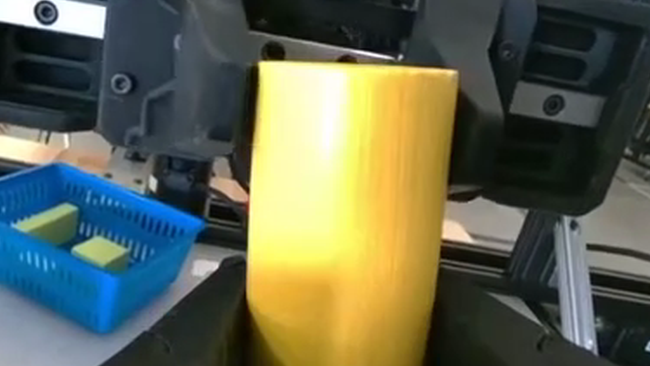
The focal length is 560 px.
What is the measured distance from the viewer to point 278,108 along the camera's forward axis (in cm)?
8.1

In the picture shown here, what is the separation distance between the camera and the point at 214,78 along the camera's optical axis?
9.2 cm

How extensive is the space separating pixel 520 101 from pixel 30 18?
0.444ft

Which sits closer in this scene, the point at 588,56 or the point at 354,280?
the point at 354,280

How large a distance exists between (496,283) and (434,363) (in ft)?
1.698

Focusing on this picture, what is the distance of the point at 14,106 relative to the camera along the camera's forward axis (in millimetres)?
151

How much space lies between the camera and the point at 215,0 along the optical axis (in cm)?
11.9

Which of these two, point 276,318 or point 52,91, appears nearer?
point 276,318

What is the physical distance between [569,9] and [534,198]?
2.15 inches

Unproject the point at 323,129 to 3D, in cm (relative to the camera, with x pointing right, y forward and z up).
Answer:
(0.0, 7.7, 0.7)

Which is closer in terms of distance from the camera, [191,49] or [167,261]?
[191,49]

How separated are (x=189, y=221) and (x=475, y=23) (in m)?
0.337

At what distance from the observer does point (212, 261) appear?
19.40 inches

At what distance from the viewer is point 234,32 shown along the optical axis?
0.355 ft

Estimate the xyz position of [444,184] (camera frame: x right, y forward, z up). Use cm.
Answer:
(1.8, 8.6, 0.0)

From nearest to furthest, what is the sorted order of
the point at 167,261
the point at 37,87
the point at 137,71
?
the point at 137,71, the point at 37,87, the point at 167,261

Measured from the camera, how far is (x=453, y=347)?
0.271 feet

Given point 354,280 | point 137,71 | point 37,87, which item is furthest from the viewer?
point 37,87

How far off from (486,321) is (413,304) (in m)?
0.011

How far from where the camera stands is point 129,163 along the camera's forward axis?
0.604 metres

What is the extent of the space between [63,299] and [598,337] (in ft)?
1.720

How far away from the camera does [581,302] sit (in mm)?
520

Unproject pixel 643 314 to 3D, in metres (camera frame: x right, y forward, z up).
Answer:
(0.325, 0.599, -0.135)
